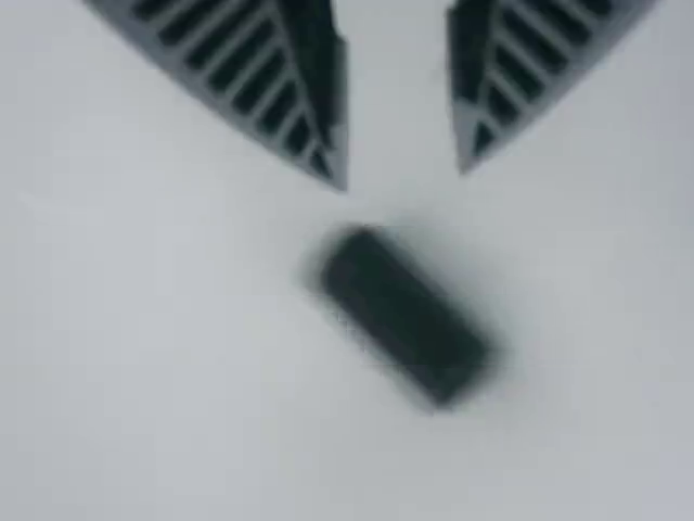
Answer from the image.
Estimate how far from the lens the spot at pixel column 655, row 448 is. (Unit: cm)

24.6 centimetres

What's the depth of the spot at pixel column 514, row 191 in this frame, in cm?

25.1 centimetres

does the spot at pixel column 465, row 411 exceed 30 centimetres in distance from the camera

No

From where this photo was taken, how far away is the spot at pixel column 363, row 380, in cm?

19.8 centimetres

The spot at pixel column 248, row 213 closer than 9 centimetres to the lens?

No

